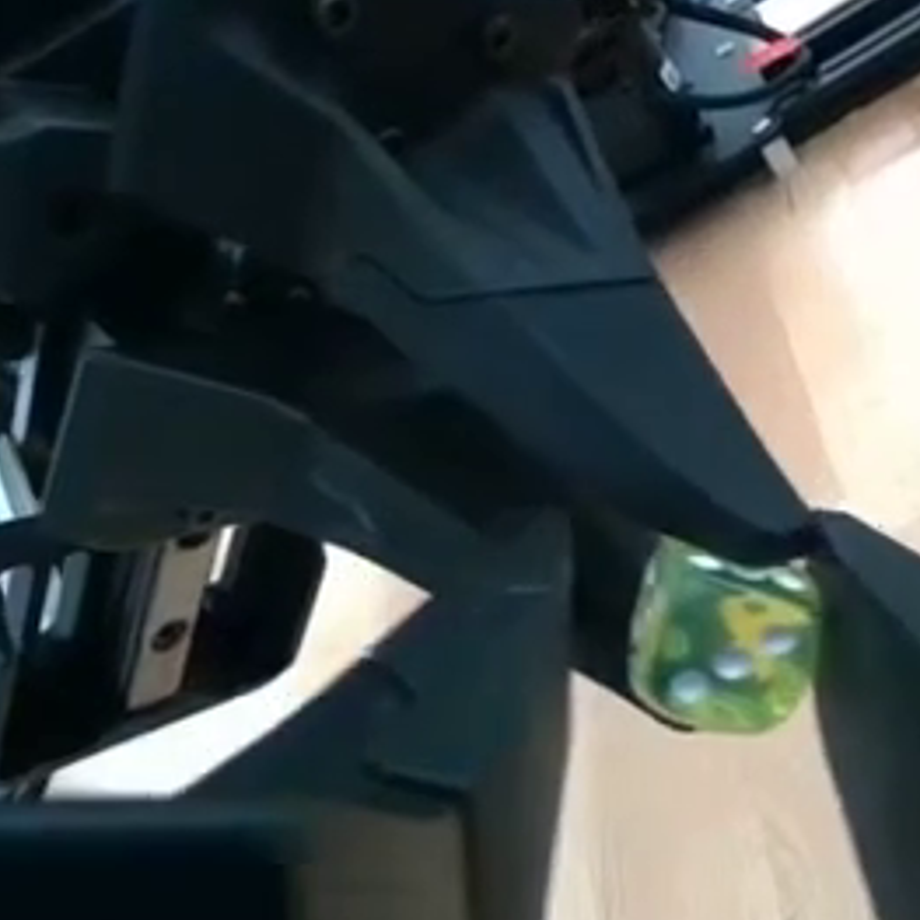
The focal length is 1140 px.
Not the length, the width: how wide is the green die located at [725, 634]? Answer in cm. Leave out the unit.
1.6
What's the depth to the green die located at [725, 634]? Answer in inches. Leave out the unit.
3.8
